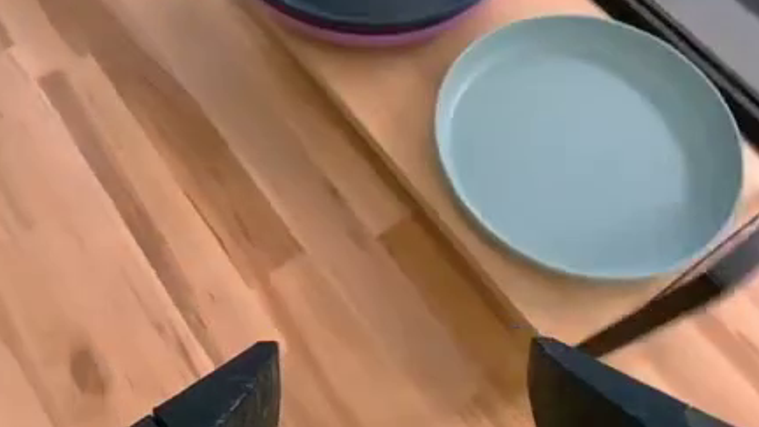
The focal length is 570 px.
Hit the blue-green plate at (x=587, y=143) sideways toward the farthest side edge of the frame. Which way is that, right or left?
left
If the frame stays fixed, which way must the picture move to put the blue-green plate at (x=587, y=143) in the centre, left or right?
left
